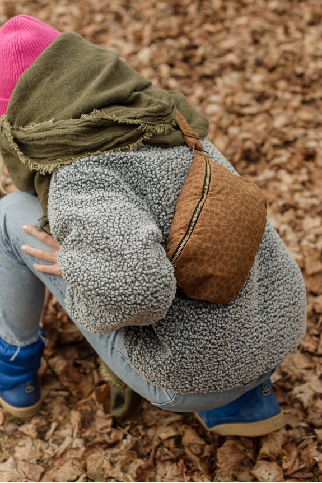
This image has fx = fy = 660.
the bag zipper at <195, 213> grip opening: 1.1 cm
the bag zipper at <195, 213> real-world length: 20.2 cm
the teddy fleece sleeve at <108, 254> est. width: 18.1 cm
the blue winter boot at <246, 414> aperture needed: 10.0 cm
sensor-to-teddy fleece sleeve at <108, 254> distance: 113.2 cm
